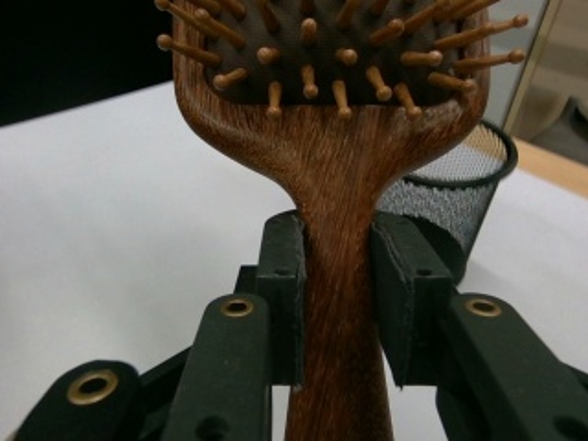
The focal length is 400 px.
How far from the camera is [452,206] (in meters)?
0.214

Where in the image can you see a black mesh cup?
[458,197]

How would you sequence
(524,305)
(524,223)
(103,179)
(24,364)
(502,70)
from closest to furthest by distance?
(24,364)
(524,305)
(524,223)
(103,179)
(502,70)

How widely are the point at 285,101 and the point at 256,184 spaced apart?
28.4 cm

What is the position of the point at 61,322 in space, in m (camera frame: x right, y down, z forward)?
(-0.146, 0.064, 0.253)

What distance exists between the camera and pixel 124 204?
0.342 meters

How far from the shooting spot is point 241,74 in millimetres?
81

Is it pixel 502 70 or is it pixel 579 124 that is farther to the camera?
pixel 579 124

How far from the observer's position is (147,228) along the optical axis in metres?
0.319

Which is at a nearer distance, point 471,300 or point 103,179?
point 471,300

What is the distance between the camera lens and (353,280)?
84 mm

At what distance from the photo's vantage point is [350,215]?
8.4 centimetres

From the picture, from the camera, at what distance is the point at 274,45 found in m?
0.082

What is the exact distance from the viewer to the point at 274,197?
35.1cm

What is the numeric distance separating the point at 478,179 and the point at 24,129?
1.537 ft

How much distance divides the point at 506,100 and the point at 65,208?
1.440m

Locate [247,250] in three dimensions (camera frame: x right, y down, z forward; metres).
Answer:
(-0.035, 0.023, 0.300)

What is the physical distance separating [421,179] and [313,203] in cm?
13.5

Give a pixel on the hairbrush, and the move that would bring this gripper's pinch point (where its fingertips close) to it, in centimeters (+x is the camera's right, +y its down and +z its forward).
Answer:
[339,166], offset (-0.1, -1.8, -2.9)
